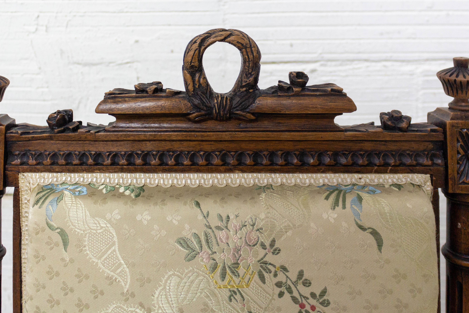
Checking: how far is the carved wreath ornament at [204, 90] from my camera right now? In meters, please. The carved wreath ornament at [204, 90] has a depth from the camera of 0.612 meters.
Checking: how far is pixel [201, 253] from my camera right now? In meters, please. Pixel [201, 253] has a depth from the camera of 0.599 meters.
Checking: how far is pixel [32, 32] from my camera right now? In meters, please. Pixel [32, 32] has a depth from the camera of 0.805 meters.
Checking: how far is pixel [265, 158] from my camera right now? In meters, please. Pixel [265, 158] has a depth from the camera of 0.622 meters.
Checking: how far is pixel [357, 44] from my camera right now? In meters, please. Pixel [357, 44] has a depth from the camera of 0.804 meters.
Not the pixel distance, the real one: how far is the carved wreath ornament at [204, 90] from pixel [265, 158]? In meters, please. The segment joining the carved wreath ornament at [204, 90] and pixel [265, 158] has a length of 0.084 meters.
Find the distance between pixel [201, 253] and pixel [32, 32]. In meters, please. distance from pixel [201, 253] to pixel [32, 32] is roughly 0.378 meters
